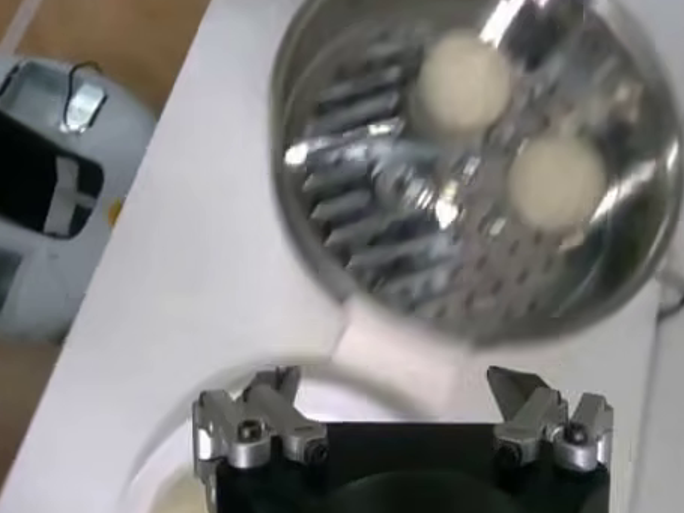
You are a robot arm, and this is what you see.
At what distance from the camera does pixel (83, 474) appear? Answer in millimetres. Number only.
462
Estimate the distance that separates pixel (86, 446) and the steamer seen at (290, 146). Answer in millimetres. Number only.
336
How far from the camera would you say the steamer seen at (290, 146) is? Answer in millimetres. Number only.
384
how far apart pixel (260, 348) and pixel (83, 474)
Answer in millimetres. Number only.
193
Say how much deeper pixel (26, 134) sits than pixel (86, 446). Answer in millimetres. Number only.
447
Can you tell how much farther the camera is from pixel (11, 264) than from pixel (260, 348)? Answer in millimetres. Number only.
481
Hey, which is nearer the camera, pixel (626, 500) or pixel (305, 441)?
pixel (305, 441)
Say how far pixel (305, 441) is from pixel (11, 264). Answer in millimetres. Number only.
1040
